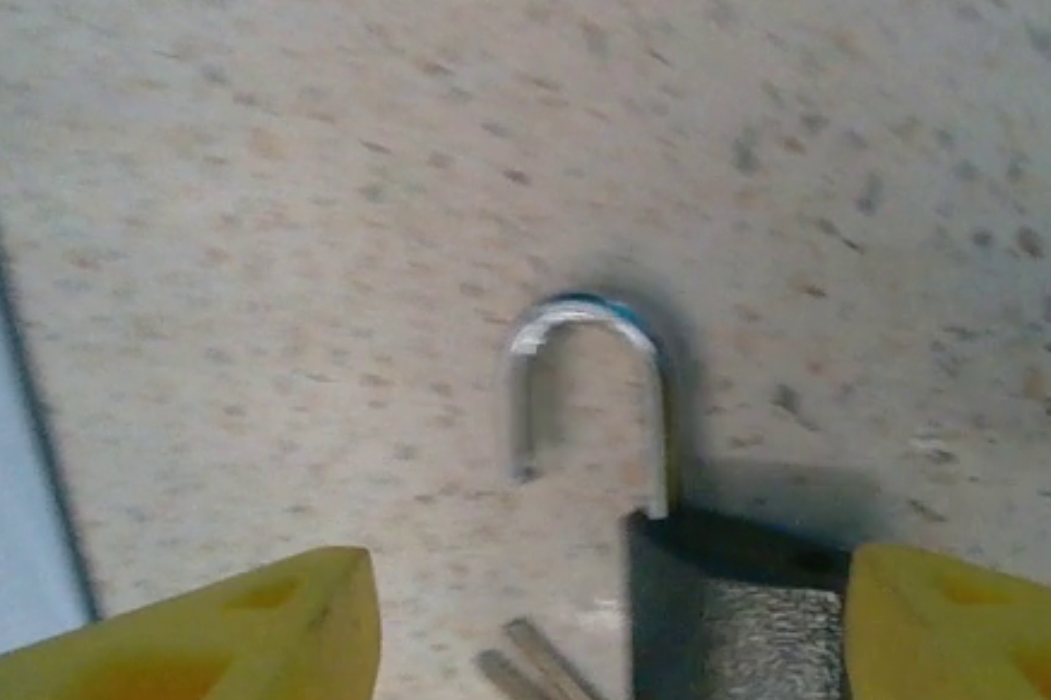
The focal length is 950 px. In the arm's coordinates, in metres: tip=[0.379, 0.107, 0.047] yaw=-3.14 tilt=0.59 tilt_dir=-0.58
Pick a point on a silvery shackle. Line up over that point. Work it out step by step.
Silvery shackle: pixel (660, 419)
Spot straight below the gripper: (747, 469)
Offset right in the image ≈ -0.012 m
Offset up in the image ≈ 0.006 m
Image right, in the arm's axes = (cos(yaw), sin(yaw)) = (cos(-3.14), sin(-3.14)) = (-1.000, -0.002)
Image up, in the arm's axes = (-sin(yaw), cos(yaw)) = (0.002, -1.000)
Move = offset right × image right + offset up × image up = -0.012 × (-1.000, -0.002) + 0.006 × (0.002, -1.000) = (0.012, -0.006) m
Goal = tip + move = (0.379, 0.107) + (0.012, -0.006) = (0.391, 0.101) m
Distance to move = √(0.012² + (-0.006)²) = 0.013 m
Lined up before the move (within 0.02 m)? 0.013 < 0.02, so yes
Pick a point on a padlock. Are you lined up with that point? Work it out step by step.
Padlock: pixel (749, 645)
Spot straight below the gripper: (747, 469)
Offset right in the image ≈ 0.004 m
Offset up in the image ≈ -0.020 m
Image right, in the arm's axes = (cos(yaw), sin(yaw)) = (cos(-3.14), sin(-3.14)) = (-1.000, -0.002)
Image up, in the arm's axes = (-sin(yaw), cos(yaw)) = (0.002, -1.000)
Move = offset right × image right + offset up × image up = 0.004 × (-1.000, -0.002) + (-0.020) × (0.002, -1.000) = (-0.004, 0.020) m
Goal = tip + move = (0.379, 0.107) + (-0.004, 0.020) = (0.375, 0.127) m
Distance to move = √((-0.004)² + 0.020²) = 0.02040 m
Lined up (within 0.02 m)? 0.02040 ≥ 0.02, so no
